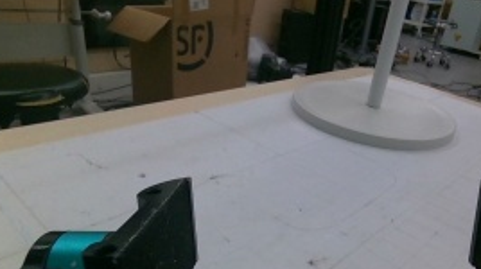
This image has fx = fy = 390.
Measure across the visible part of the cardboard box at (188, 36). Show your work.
True span ≈ 59.5 cm
Opposite edges: (130, 47), (248, 26)
Apparent span = √((248 - 130)² + (47 - 26)²) = 120 px
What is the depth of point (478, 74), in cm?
371.7
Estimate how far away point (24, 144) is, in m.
0.324
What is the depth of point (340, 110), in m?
0.477
